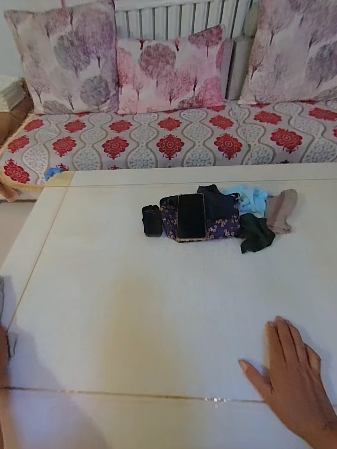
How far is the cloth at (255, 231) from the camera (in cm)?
52.4
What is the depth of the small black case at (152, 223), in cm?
57.5
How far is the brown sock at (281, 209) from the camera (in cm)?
55.7
